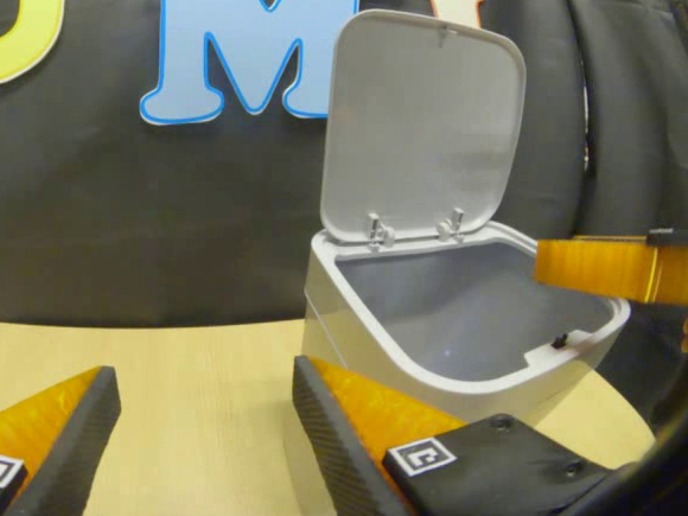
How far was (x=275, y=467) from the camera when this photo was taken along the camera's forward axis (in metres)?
0.433

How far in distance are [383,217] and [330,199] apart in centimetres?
5.7

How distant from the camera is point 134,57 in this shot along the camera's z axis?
397mm

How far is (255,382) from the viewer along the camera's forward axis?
56.3 cm

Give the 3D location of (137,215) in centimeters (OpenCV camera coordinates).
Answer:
(-31.0, -7.0, 50.7)

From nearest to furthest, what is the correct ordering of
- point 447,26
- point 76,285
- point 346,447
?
point 346,447
point 447,26
point 76,285

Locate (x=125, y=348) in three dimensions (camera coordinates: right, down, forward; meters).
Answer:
(-0.352, 0.189, 0.552)

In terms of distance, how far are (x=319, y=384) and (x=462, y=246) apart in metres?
0.287

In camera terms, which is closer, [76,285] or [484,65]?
[484,65]

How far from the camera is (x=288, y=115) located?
1.797ft

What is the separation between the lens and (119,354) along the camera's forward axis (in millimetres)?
536

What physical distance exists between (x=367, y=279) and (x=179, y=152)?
0.353 m

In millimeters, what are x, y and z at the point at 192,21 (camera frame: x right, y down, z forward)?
(-182, -374, 402)

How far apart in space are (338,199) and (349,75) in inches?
4.52

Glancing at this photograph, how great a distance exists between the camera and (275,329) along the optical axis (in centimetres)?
70.4

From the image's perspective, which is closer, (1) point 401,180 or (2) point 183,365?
(1) point 401,180

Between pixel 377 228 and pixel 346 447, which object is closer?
pixel 346 447

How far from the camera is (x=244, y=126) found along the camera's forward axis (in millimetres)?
522

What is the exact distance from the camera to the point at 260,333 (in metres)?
0.683

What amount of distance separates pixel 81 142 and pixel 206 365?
447 millimetres

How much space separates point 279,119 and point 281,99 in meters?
0.036

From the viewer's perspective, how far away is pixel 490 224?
39.7cm

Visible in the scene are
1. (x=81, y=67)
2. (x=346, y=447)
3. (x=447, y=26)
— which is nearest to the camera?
(x=346, y=447)
